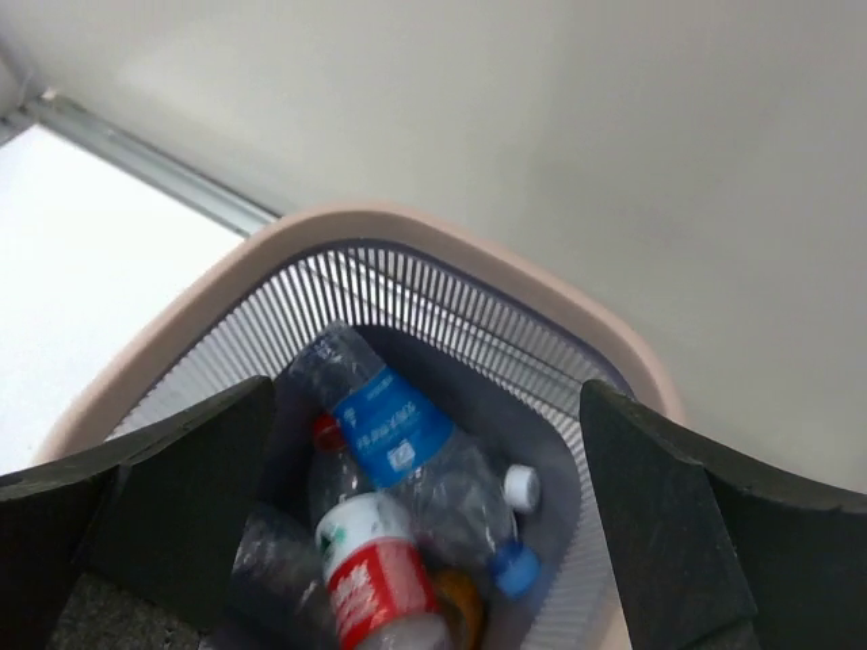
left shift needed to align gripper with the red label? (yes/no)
yes
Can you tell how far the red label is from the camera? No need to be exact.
32 cm
